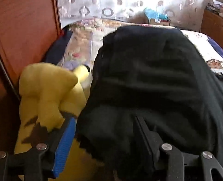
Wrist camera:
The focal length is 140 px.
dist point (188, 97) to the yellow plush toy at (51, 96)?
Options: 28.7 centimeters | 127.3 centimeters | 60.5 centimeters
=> 28.7 centimeters
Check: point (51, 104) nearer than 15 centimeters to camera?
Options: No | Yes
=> No
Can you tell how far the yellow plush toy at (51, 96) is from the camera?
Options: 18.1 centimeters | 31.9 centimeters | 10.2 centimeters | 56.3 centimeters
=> 31.9 centimeters
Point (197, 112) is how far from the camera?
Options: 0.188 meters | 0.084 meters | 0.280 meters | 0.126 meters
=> 0.126 meters
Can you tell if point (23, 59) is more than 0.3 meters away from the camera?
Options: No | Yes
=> Yes
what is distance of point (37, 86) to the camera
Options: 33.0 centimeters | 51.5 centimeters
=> 33.0 centimeters
